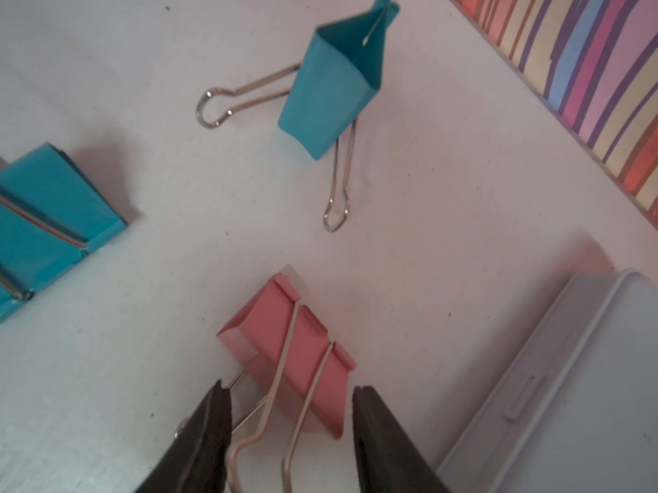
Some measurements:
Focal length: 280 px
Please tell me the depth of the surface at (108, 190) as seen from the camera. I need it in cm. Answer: 9.6 cm.
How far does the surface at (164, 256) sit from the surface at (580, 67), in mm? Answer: About 297 mm apart.
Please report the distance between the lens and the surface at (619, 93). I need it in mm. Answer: It's about 223 mm away.
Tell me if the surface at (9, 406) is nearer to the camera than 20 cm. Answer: Yes.
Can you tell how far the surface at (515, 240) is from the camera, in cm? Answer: I'd estimate 17.8 cm.
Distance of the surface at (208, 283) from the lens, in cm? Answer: I'd say 10.7 cm.
